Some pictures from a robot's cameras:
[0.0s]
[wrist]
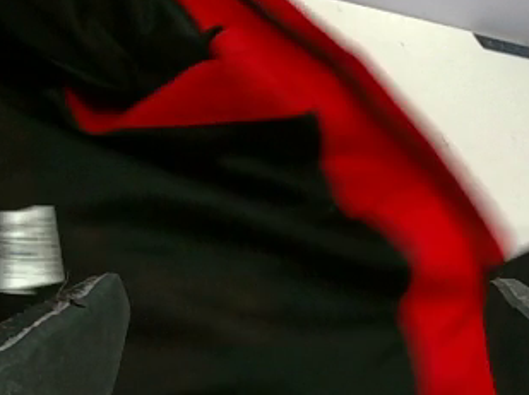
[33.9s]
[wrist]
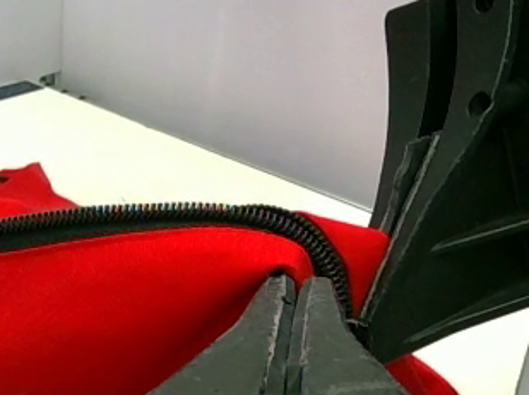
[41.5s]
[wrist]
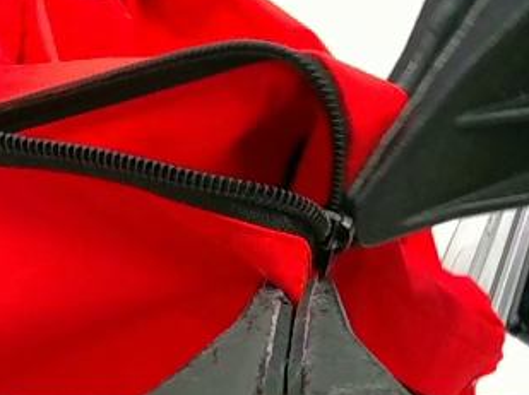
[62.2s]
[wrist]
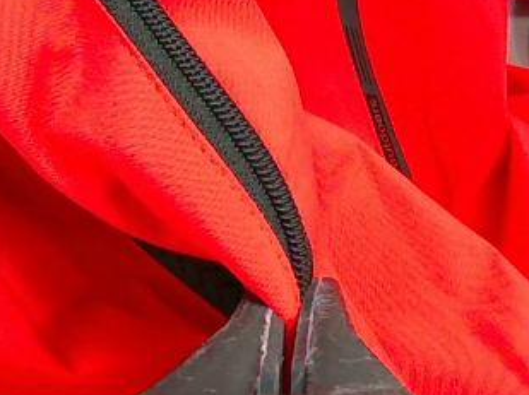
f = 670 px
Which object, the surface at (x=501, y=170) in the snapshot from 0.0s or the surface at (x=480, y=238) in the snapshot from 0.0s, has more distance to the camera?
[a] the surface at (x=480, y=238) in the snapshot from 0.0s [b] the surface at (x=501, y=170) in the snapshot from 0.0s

[b]

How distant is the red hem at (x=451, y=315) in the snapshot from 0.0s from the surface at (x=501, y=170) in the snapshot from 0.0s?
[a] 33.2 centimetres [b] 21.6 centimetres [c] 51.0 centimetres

[a]

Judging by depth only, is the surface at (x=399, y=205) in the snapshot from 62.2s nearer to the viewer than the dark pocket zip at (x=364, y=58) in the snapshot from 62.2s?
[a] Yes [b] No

[a]

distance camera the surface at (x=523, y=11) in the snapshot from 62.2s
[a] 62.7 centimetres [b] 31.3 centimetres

[b]

